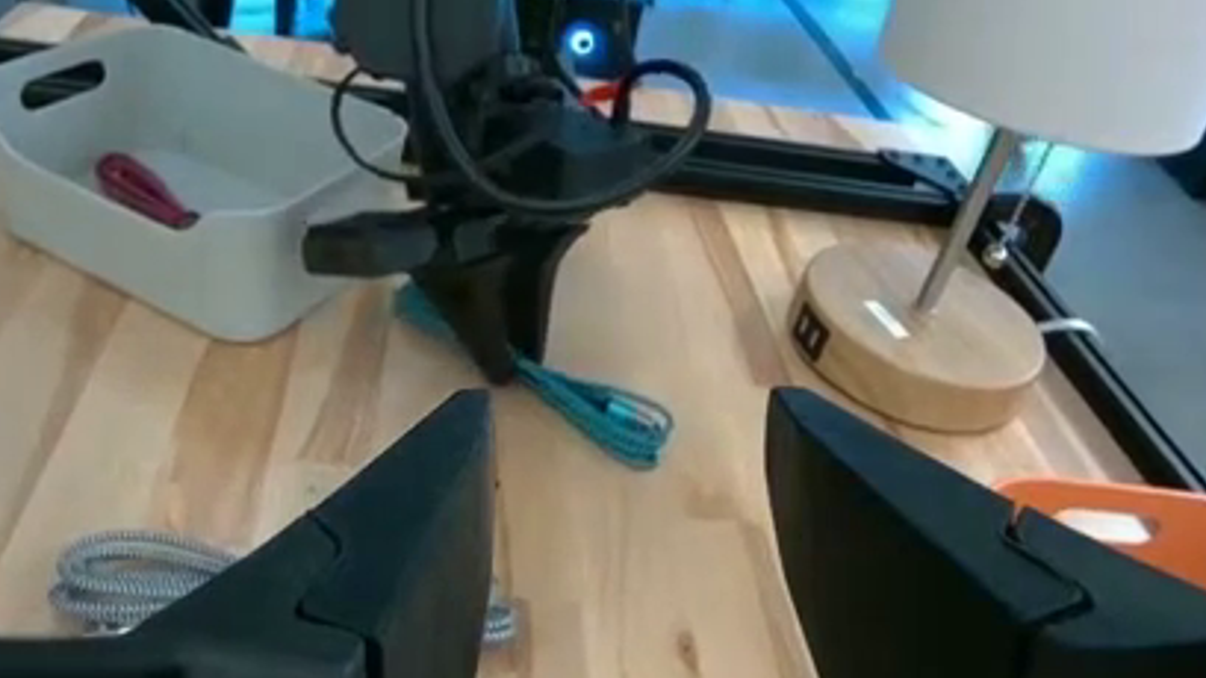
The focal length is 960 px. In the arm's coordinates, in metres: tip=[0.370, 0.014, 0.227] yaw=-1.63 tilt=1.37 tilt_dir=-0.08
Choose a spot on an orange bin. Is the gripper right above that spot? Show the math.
Orange bin: at (1204, 537)
Going straight down, the gripper lands: below the picture
Gap right in the picture ≈ 0.257 m
Gap up in the picture ≈ 0.173 m
Picture right, in the arm's axes = (cos(yaw), sin(yaw)) = (cos(-1.63), sin(-1.63)) = (-0.059, -0.998)
Picture up, in the arm's axes = (-sin(yaw), cos(yaw)) = (0.998, -0.059)
Move = gap right * picture right + gap up * picture up = 0.257 * (-0.059, -0.998) + 0.173 * (0.998, -0.059) = (0.157, -0.267) m
Target = tip + move = (0.370, 0.014) + (0.157, -0.267) = (0.527, -0.253) m
Length of the move = sqrt(0.157^2 + (-0.267)^2) = 0.310 m
Lined up (within 0.02 m)? 0.310 >= 0.02, so no
